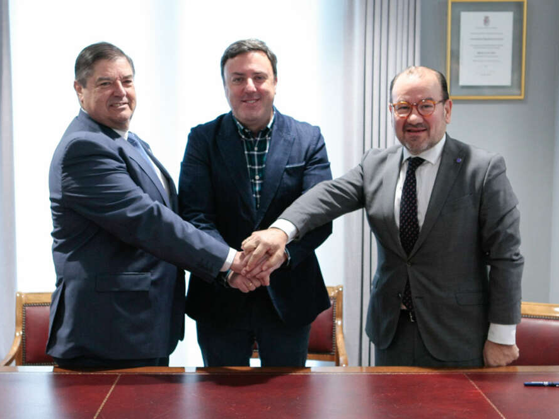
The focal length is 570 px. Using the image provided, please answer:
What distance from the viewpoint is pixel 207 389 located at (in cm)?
151

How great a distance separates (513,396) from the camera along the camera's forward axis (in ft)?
4.84

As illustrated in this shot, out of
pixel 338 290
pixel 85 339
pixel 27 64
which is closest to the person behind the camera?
pixel 85 339

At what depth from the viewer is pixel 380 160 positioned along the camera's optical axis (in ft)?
6.80

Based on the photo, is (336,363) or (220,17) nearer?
(336,363)

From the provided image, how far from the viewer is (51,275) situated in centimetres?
360

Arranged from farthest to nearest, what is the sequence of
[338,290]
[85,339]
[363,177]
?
[338,290]
[363,177]
[85,339]

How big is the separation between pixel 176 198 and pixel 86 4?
6.46 feet

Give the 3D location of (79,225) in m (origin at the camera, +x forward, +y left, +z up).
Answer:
(1.84, 0.65, -0.05)

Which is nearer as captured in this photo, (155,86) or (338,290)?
(338,290)

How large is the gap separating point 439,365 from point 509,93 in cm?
215

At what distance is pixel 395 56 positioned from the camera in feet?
11.0

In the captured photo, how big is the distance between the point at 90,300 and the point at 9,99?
2057mm

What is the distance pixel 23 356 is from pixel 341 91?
2297mm

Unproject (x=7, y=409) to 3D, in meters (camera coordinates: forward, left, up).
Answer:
(1.37, 0.66, -0.48)

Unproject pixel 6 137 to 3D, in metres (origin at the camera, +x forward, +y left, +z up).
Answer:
(3.33, 1.61, 0.43)

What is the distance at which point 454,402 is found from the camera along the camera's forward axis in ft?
4.68

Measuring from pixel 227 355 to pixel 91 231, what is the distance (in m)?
0.67

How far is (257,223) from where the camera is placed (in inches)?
81.8

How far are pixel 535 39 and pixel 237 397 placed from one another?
2.98 m

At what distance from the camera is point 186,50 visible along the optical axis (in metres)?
3.55

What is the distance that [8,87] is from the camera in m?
3.31

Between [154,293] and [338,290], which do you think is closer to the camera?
[154,293]
